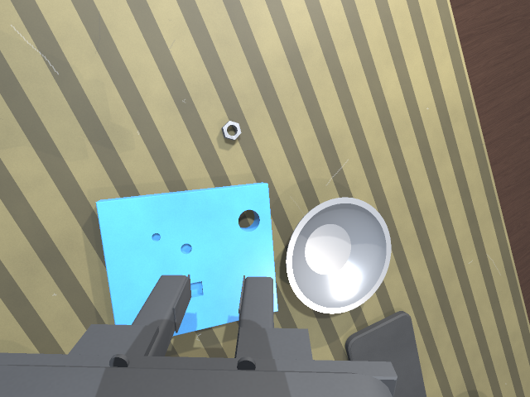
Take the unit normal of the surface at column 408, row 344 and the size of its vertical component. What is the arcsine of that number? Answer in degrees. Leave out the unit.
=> 90
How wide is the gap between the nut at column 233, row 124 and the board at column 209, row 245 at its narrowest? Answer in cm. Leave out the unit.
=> 3.6
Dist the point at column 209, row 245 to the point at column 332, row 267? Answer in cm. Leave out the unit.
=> 11.7
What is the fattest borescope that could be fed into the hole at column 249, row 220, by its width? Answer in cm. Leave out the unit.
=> 1.7
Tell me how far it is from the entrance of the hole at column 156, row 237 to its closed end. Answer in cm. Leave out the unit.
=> 0.4
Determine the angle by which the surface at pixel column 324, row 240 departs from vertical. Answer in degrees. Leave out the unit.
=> 90
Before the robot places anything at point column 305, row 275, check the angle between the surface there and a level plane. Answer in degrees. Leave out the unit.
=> 38
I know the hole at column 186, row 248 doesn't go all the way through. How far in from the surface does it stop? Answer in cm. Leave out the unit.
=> 0.4
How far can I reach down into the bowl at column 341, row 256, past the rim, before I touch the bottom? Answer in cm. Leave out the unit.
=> 2.2
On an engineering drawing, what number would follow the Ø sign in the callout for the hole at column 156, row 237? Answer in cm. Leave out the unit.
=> 0.6
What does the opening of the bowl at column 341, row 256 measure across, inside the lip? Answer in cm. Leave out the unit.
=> 8.9
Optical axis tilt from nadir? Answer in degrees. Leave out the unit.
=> 19
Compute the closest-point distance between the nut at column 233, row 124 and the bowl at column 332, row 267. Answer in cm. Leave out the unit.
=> 8.0
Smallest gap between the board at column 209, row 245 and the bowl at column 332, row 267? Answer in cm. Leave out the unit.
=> 1.0
